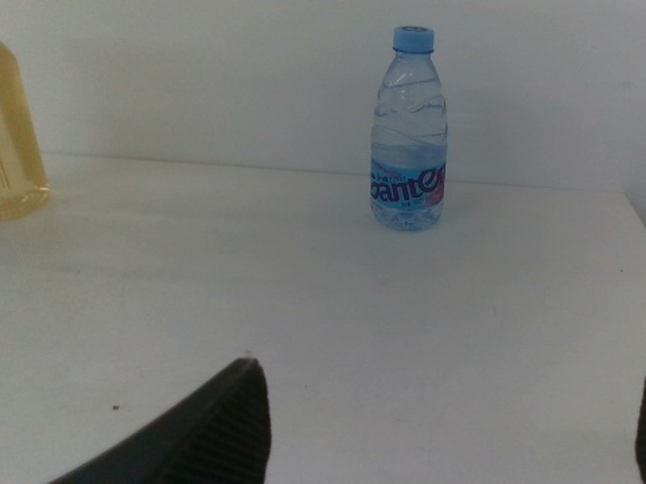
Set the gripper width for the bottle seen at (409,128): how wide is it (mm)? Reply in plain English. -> Measured across, the bottle seen at (409,128) comes to 62 mm.
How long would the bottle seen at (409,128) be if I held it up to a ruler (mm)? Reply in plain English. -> End to end, the bottle seen at (409,128) spans about 168 mm.
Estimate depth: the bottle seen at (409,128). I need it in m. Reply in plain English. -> Relative to the camera, the bottle seen at (409,128) sits at a depth of 0.495 m.
